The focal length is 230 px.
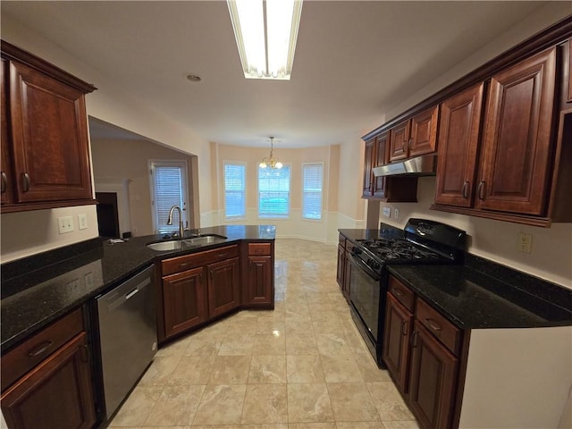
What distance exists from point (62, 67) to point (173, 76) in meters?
0.79

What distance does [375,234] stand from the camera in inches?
117

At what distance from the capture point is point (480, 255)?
5.64ft

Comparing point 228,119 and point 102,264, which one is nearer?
point 102,264

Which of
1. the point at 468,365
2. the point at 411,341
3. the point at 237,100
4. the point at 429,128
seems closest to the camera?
the point at 468,365

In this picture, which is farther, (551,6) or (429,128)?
(429,128)

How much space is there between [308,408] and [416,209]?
83.9 inches

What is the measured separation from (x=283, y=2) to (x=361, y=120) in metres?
2.53

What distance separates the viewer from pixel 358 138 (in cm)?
445

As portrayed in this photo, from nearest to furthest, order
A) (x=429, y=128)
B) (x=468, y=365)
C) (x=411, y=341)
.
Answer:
(x=468, y=365), (x=411, y=341), (x=429, y=128)

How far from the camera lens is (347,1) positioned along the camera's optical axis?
125cm

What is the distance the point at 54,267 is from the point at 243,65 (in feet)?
6.93

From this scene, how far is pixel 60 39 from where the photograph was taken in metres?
1.64

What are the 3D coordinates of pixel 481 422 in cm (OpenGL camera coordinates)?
(97, -104, -115)

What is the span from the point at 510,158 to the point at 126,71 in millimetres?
2937

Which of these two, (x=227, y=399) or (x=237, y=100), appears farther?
(x=237, y=100)

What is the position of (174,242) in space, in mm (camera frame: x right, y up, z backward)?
(-1293, -327, -2670)

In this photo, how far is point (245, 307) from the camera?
9.26 ft

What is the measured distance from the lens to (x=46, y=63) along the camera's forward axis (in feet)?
4.21

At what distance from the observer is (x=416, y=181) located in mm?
2568

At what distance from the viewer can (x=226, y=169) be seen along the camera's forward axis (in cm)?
606

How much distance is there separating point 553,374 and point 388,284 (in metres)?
0.90

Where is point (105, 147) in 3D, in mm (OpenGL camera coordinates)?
(-4053, 1491, -5145)
